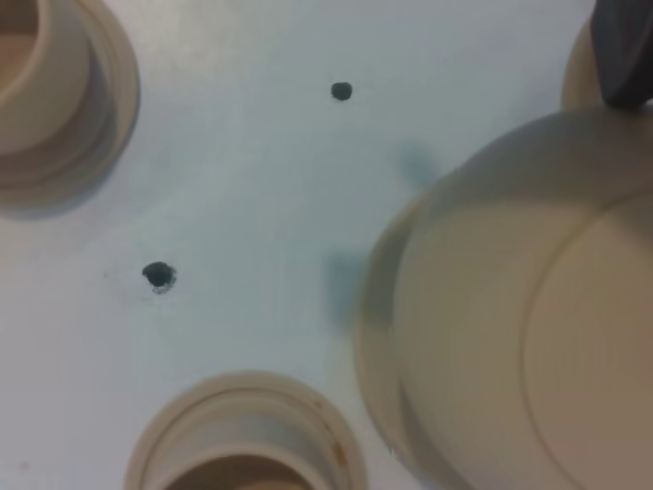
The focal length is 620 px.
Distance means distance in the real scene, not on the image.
How much is the distance from the spot at (351,168) to the spot at (409,114)? Spell it out.
Answer:
Three centimetres
Straight-line distance, the spot at (265,264) to the spot at (470,138)? Spell it out.
Answer:
Nine centimetres
The spot at (305,265) — depth? Spell it out.
Answer:
Twenty-two centimetres
depth from camera for the spot at (279,242)
Spell it out.
Answer:
Twenty-two centimetres
please estimate depth for the spot at (294,98)
Spell it out.
Answer:
Twenty-two centimetres
